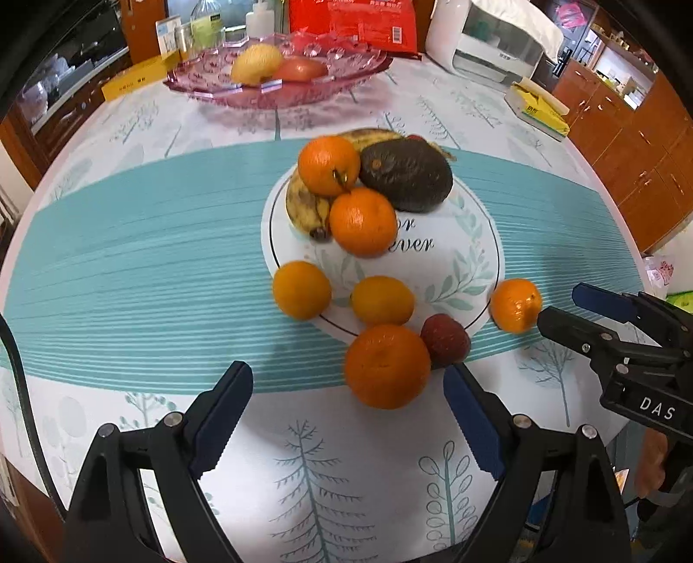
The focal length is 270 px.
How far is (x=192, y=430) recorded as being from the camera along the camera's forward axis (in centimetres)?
6.4

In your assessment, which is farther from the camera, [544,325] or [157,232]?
[157,232]

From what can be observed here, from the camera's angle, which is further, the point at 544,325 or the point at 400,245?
the point at 400,245

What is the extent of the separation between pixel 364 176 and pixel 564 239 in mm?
260

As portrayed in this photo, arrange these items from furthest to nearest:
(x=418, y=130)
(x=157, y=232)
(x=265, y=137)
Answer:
1. (x=418, y=130)
2. (x=265, y=137)
3. (x=157, y=232)

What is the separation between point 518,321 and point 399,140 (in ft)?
0.49

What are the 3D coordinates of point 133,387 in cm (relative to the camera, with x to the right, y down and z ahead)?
(-14.2, 6.3, 12.8)

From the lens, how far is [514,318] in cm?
15.4

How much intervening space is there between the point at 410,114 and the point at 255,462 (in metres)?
0.39

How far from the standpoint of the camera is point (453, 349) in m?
0.14

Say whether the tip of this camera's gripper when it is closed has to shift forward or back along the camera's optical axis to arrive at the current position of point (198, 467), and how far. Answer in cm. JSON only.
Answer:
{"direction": "back", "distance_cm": 7.3}

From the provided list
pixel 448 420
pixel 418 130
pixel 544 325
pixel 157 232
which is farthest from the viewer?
pixel 418 130

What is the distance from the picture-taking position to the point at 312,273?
0.478 feet

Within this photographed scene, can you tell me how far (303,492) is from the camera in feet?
0.40

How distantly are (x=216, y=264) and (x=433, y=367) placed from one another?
15.8 centimetres

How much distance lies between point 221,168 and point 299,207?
4.42 inches

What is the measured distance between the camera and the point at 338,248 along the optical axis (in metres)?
0.18

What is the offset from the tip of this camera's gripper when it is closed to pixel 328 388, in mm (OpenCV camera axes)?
(-9, 20, 18)

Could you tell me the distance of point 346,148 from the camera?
0.465 feet

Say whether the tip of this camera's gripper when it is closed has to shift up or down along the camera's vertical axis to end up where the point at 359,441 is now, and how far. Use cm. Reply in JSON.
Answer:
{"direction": "down", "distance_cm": 5.0}

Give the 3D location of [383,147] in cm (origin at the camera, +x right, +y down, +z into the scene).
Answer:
(2.6, -9.9, 15.9)

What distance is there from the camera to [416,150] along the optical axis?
0.531ft

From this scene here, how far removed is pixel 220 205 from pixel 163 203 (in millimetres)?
61

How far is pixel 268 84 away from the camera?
16.1cm

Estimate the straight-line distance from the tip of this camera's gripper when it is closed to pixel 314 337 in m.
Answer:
0.04

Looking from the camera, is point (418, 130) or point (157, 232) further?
point (418, 130)

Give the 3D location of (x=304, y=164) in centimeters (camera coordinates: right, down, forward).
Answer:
(-2.3, -7.6, 14.2)
